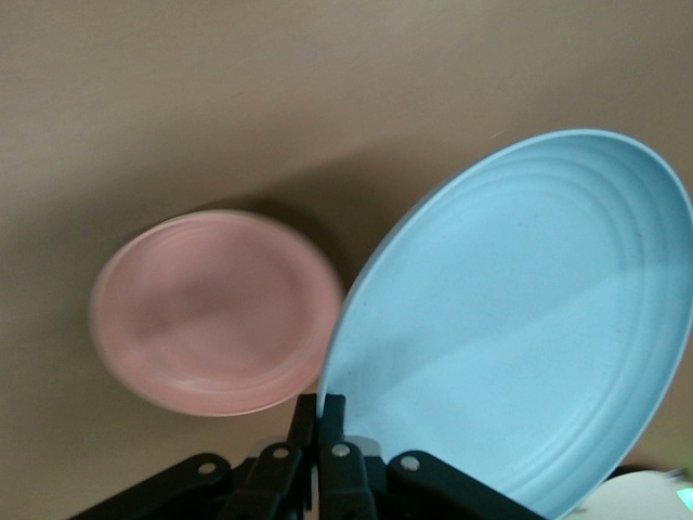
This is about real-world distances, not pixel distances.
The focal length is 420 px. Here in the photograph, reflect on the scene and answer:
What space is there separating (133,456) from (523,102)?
0.515 metres

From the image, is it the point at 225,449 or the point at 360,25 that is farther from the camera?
the point at 225,449

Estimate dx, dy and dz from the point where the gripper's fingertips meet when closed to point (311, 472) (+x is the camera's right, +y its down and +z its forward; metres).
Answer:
(-0.001, 0.006, -0.035)

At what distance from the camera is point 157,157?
322mm

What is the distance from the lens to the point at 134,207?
0.336 metres

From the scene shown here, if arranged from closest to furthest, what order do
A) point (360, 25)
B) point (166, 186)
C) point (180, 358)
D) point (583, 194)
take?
point (583, 194), point (360, 25), point (166, 186), point (180, 358)

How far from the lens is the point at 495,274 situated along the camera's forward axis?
0.593 feet

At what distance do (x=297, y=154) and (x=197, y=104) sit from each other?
81 millimetres

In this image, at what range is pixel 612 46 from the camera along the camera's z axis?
31.9 centimetres

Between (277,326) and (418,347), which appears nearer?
(418,347)

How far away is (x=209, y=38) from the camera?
11.48 inches

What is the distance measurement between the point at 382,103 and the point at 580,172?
7.38 inches

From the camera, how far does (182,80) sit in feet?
0.990

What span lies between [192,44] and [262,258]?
0.543ft

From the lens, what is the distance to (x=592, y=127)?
34.5 centimetres

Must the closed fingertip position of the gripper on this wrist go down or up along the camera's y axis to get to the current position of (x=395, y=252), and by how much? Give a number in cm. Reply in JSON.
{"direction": "up", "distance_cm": 6.3}

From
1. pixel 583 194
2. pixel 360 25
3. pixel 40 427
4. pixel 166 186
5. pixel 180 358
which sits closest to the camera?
pixel 583 194

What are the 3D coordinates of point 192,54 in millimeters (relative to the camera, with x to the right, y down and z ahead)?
(-111, -147, 295)

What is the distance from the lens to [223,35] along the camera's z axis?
11.49 inches

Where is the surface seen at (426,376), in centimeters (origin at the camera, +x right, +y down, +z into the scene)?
(3.4, 5.1, 18.5)

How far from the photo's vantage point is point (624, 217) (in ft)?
0.619

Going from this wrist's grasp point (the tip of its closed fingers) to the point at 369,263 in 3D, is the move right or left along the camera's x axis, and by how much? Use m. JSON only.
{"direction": "right", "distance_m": 0.018}

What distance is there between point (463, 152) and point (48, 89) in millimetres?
314

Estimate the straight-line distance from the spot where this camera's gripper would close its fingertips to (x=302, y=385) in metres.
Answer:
0.238

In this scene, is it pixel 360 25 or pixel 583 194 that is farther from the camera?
pixel 360 25

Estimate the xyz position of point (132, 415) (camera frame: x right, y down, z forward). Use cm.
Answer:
(-22.1, 15.7, 42.4)

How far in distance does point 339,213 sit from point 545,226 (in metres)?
0.202
